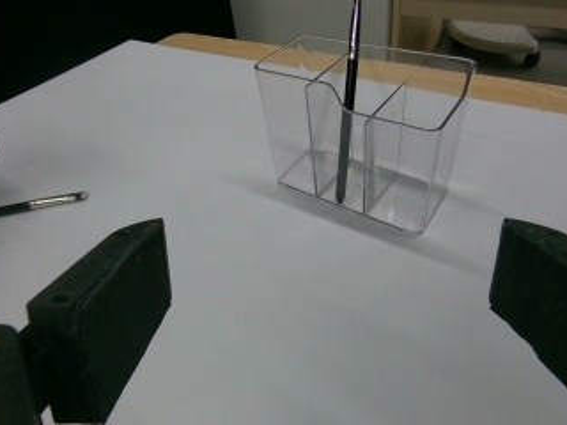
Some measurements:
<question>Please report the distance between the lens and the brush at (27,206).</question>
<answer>13.4 inches</answer>
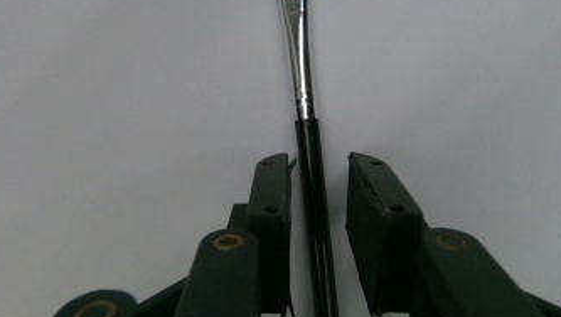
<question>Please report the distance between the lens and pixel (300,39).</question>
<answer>4.6 inches</answer>
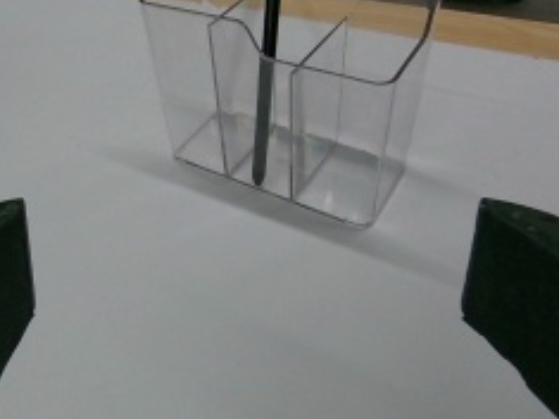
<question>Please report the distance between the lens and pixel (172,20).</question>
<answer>9.3 inches</answer>
